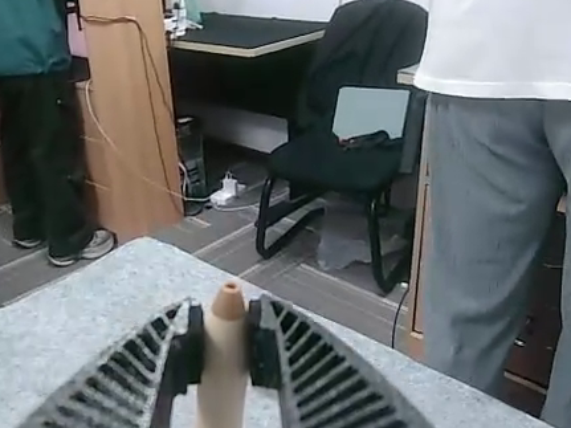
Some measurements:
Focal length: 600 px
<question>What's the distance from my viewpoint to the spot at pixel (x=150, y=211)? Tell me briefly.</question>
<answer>Roughly 7.4 feet from the viewpoint.</answer>
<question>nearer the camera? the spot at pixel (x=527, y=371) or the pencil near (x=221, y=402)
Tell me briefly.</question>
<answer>Closer: the pencil near (x=221, y=402)</answer>
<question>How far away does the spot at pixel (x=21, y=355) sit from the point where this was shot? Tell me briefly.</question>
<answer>1.9 feet or so.</answer>
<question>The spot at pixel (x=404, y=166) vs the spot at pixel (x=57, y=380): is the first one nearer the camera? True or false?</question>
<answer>false</answer>
